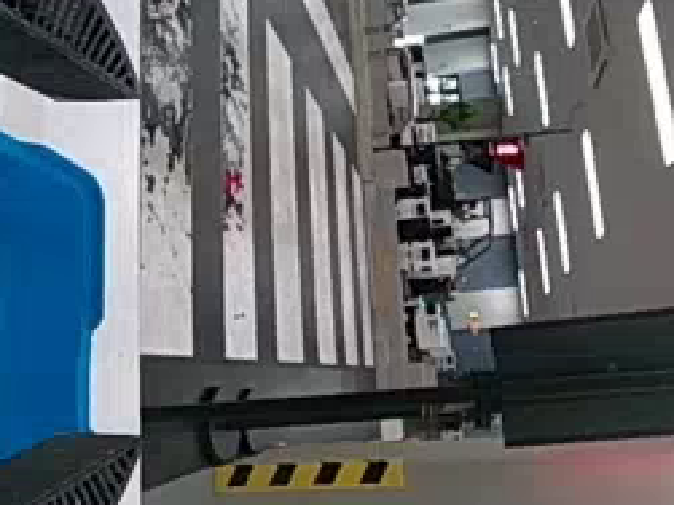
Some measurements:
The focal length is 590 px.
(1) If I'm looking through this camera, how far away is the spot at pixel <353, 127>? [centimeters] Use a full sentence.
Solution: The estimated depth of the spot at pixel <353, 127> from the camera is 696 centimeters.
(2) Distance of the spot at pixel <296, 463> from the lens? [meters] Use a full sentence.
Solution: The z-distance from the camera to the spot at pixel <296, 463> is 2.40 meters.
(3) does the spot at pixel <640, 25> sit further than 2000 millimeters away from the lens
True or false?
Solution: True
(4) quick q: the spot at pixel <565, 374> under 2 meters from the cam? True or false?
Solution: True
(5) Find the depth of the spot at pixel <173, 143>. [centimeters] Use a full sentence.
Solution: The camera is separated from the spot at pixel <173, 143> by 244 centimeters.
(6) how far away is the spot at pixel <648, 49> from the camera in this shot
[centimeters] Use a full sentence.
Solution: The spot at pixel <648, 49> has a depth from the camera of 419 centimeters.
